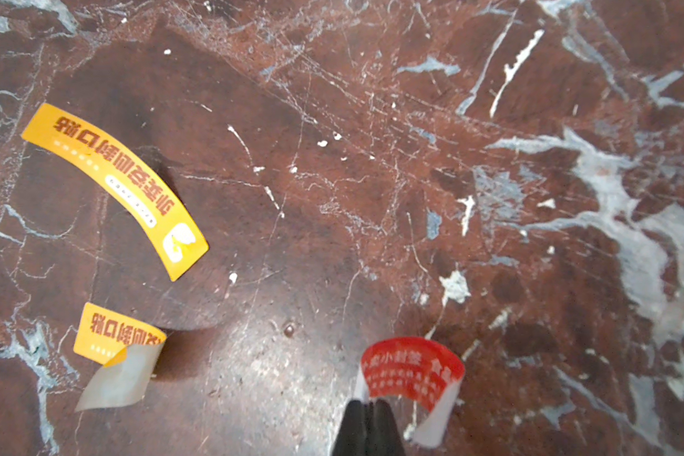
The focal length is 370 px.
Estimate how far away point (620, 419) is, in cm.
10.9
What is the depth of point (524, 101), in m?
0.126
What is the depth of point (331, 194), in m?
0.138
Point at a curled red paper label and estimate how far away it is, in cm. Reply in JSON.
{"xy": [408, 367], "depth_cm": 10.9}
